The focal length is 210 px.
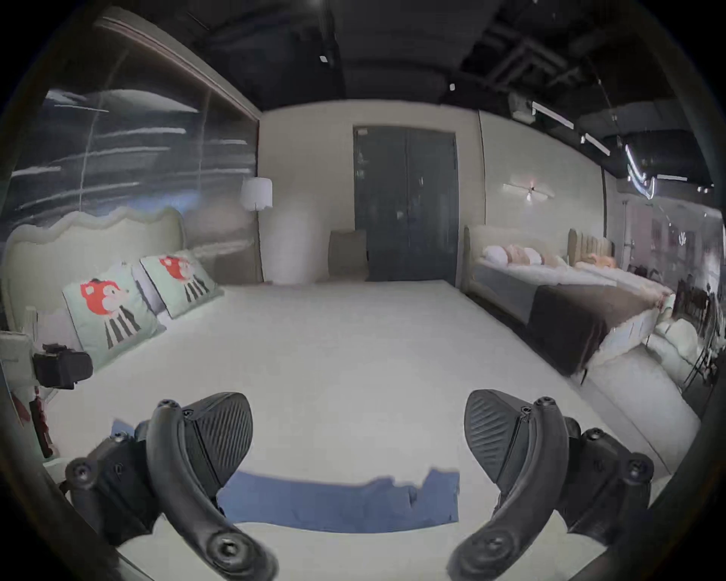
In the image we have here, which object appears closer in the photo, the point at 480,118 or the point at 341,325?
the point at 341,325

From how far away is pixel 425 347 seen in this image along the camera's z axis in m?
0.614

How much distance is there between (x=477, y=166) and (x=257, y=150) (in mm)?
3192

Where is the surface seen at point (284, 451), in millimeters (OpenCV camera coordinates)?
(-132, 269, 282)

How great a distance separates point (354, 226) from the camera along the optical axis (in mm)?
2768

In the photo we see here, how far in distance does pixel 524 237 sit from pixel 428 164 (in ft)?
5.777

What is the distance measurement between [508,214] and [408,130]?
1.921 metres

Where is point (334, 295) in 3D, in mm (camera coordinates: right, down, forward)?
(-150, 18, 1136)

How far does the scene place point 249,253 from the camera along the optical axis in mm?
2522

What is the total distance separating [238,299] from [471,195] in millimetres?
3085

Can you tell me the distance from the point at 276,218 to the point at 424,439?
9.743 feet

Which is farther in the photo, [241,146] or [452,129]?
[452,129]

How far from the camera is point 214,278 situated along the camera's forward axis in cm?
183.6

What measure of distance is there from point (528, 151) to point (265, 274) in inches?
181.85

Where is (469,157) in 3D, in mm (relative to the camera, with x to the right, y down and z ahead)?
(1535, -1938, 2466)

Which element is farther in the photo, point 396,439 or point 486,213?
point 486,213

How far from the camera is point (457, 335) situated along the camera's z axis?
0.671m

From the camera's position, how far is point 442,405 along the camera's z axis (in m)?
0.384

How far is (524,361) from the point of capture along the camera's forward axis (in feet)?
1.591

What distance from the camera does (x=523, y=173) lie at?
96.22 inches

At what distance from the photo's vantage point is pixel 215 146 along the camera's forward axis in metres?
1.557

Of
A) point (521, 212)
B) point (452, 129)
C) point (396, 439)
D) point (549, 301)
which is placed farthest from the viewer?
point (521, 212)

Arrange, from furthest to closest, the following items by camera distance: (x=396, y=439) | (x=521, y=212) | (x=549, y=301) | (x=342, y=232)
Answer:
(x=521, y=212) → (x=342, y=232) → (x=549, y=301) → (x=396, y=439)
